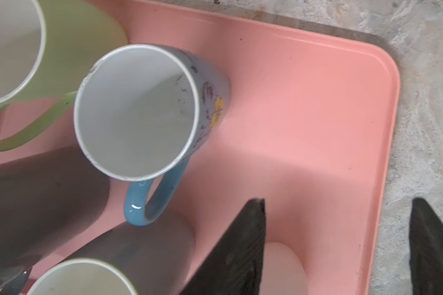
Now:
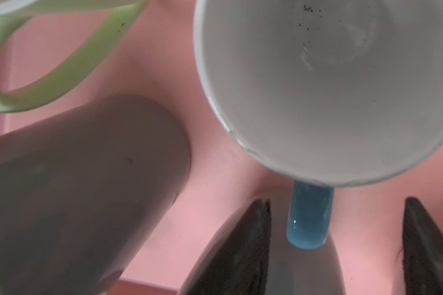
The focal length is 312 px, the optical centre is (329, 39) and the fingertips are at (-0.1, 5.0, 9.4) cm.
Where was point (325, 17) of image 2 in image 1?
[190, 96]
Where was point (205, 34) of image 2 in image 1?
[80, 113]
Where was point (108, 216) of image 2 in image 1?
[39, 213]
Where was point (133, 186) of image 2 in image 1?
[59, 199]
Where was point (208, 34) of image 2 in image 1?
[82, 113]
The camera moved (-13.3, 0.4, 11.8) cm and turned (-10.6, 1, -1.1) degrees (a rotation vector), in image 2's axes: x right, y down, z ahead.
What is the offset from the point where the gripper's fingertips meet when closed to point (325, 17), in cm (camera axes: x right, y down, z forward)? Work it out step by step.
Same point in image 1: (190, 96)
Lens distortion: small
With the camera's turn undone = (190, 96) rotated by (10.6, -1, 1.1) degrees = (185, 35)
Parallax in x = 185 - 325 = -140 px
Pixels from centre = 185 - 329 = -144 px
Depth = (focal length * move right - pixels from centre * move ahead) / parallax = (312 * (-13.3) - (-144) * 11.8) / (-140) = (-4149.6 - (-1699.2)) / (-140) = -2450.4 / (-140) = 17.5 cm
Right of the camera = (x - centre x) * depth / focal length = (325 - 329) * 17.5 / 312 = -0.2 cm
Down from the camera = (y - centre y) * depth / focal length = (17 - 39) * 17.5 / 312 = -1.2 cm
From the fingertips = (right, down, depth) - fingertips = (-0.2, -1.2, 17.5) - (-0.1, 5.0, 9.4) = (-0.1, -6.2, 8.1) cm
If I closed now, would that point be between the fingertips? no
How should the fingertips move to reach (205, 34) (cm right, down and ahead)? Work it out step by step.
Same point in image 1: (80, 113)
Lens distortion: small
With the camera's turn undone = (80, 113) rotated by (10.6, -1, 1.1) degrees = (76, 50)
Parallax in x = 76 - 205 = -129 px
Pixels from centre = 76 - 329 = -253 px
Depth = (focal length * move right - pixels from centre * move ahead) / parallax = (312 * (-13.3) - (-253) * 11.8) / (-129) = (-4149.6 - (-2985.4)) / (-129) = -1164.2 / (-129) = 9.0 cm
Right of the camera = (x - centre x) * depth / focal length = (205 - 329) * 9.0 / 312 = -3.6 cm
Down from the camera = (y - centre y) * depth / focal length = (34 - 39) * 9.0 / 312 = -0.1 cm
From the fingertips = (right, down, depth) - fingertips = (-3.6, -0.1, 9.0) - (-0.1, 5.0, 9.4) = (-3.5, -5.1, -0.4) cm
If I closed now, would that point be between the fingertips? no
